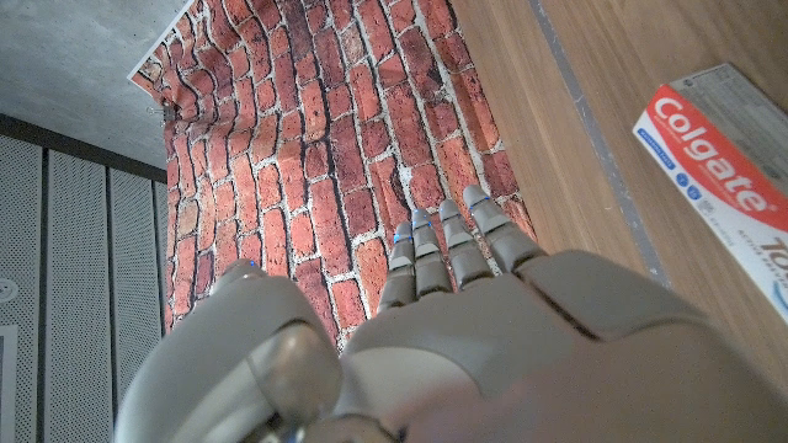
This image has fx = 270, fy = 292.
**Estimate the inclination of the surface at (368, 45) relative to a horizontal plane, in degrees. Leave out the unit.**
83

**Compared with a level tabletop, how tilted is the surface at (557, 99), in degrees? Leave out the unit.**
0

